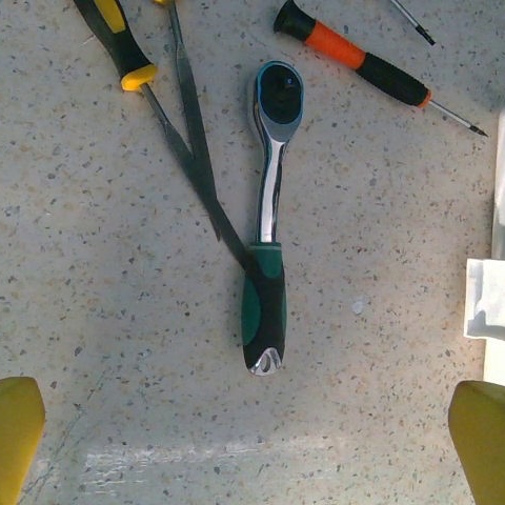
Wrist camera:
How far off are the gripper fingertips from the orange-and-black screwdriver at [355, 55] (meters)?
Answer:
About 0.19 m.
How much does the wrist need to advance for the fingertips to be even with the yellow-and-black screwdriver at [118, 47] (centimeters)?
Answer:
About 13 cm.
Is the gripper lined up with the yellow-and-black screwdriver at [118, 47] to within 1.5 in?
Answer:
No.
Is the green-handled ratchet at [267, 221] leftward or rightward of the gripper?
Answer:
Right.
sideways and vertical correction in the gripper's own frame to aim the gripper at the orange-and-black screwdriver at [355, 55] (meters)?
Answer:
0.06 m right / 0.07 m up.
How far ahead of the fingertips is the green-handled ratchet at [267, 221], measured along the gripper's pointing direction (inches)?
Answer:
About 5 in.
